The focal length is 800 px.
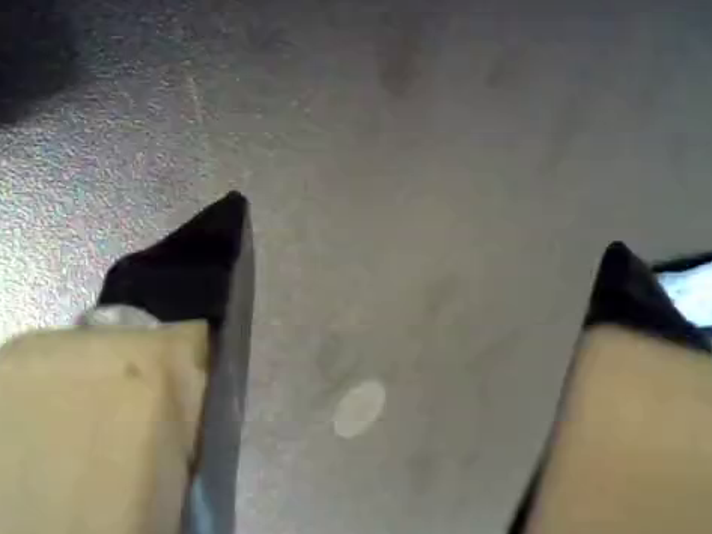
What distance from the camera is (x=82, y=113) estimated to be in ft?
0.31

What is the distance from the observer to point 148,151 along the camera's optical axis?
102 millimetres

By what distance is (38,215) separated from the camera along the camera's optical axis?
9.8 cm

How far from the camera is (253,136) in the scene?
0.11 meters

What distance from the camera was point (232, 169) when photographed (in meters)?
0.11

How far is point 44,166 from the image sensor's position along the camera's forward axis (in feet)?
0.32

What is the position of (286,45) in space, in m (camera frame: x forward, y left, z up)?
(0.106, 0.009, 0.029)

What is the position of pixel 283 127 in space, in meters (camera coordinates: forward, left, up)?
(0.110, 0.010, 0.019)

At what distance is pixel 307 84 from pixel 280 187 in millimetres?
15

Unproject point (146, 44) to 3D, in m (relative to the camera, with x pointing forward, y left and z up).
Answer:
(0.096, 0.025, 0.027)

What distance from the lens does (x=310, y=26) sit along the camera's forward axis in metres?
0.11

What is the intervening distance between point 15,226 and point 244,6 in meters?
0.04

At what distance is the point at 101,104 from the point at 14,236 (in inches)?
0.77

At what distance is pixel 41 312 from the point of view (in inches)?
4.06

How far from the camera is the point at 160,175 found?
0.341 ft

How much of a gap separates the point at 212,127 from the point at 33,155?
2.3 centimetres

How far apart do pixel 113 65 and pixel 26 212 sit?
0.068ft
